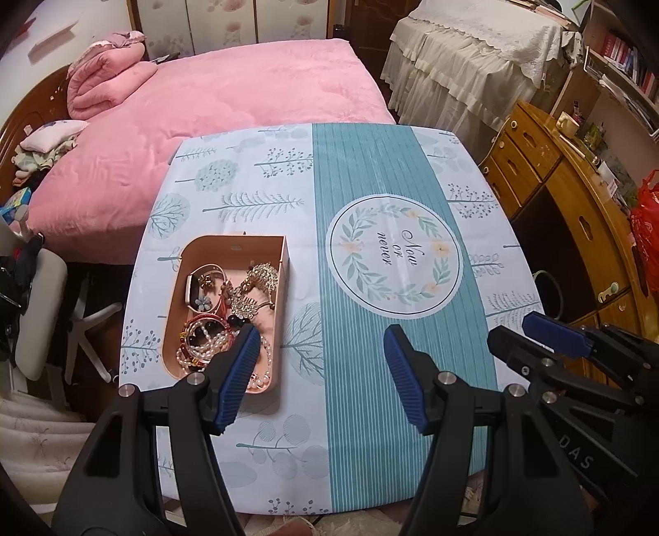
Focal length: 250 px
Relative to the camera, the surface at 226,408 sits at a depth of 7.3 cm.
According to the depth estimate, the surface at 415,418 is 7.2 cm from the camera.
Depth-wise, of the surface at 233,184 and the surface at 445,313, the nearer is the surface at 445,313.
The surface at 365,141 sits 47.6 cm from the camera.
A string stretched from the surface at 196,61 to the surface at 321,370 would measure 207.3 cm.
